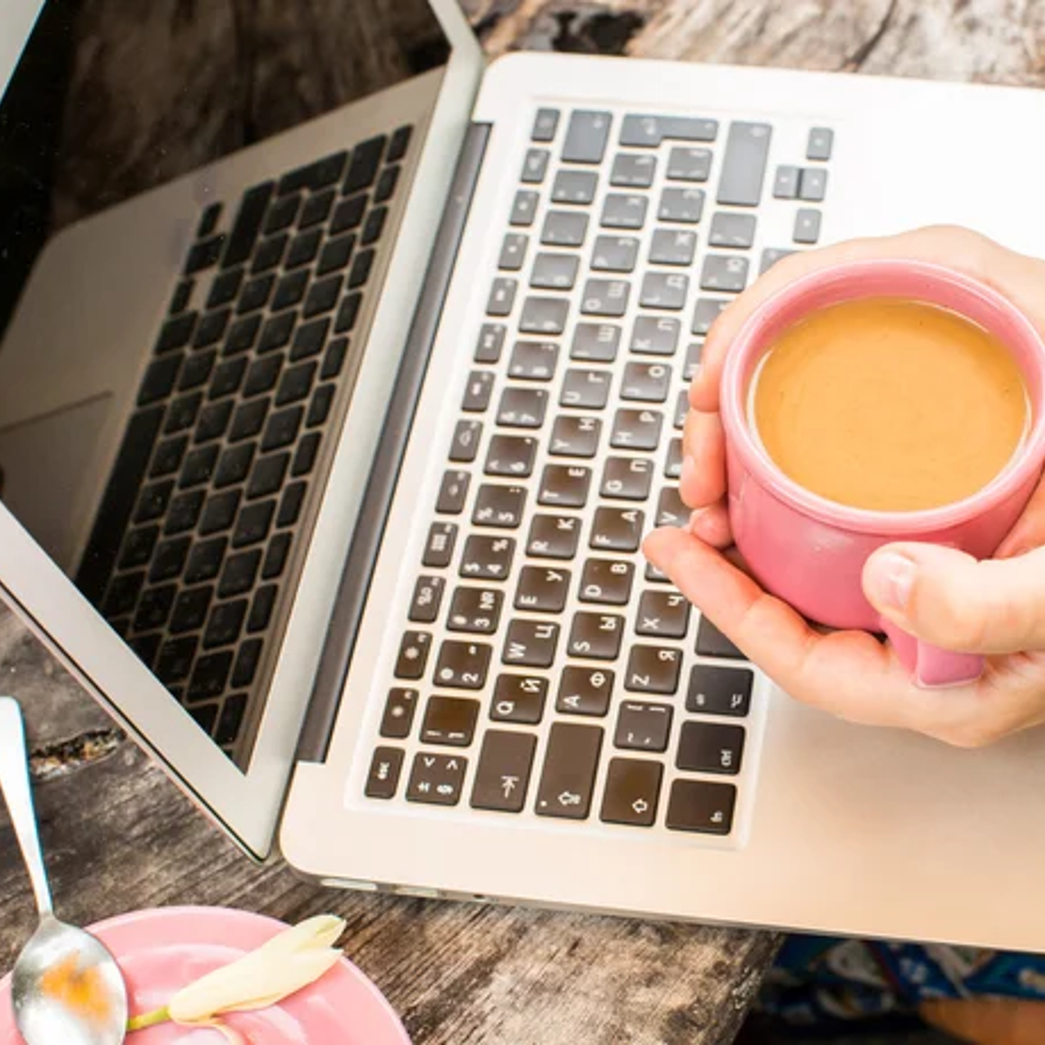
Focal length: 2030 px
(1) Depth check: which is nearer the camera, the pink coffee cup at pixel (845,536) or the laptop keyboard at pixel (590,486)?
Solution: the pink coffee cup
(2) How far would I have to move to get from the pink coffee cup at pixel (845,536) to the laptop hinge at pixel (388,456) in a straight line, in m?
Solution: 0.228 m
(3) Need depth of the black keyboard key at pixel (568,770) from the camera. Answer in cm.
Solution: 68.8 cm
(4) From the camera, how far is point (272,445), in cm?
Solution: 72.2 cm
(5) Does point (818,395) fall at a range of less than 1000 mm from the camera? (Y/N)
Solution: Y
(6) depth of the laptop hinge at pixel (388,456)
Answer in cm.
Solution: 75.8 cm
